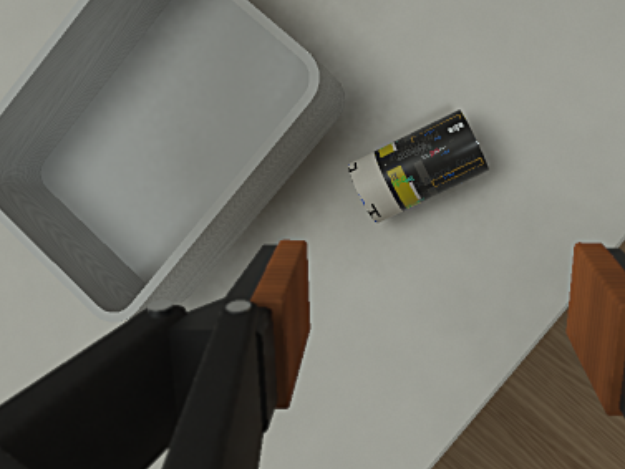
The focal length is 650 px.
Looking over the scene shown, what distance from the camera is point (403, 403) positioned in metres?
0.336

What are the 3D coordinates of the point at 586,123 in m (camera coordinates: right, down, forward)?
(0.136, -0.055, 0.307)

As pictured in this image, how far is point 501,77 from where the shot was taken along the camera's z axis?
0.317m

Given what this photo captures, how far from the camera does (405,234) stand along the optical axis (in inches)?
13.09

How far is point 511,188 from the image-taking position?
1.043ft

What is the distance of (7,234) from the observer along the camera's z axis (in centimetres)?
39.1

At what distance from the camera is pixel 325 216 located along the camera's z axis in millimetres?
343

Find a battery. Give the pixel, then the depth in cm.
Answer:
(418, 166), 29.7 cm

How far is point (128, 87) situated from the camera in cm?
36.6

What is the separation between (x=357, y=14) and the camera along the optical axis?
1.098ft
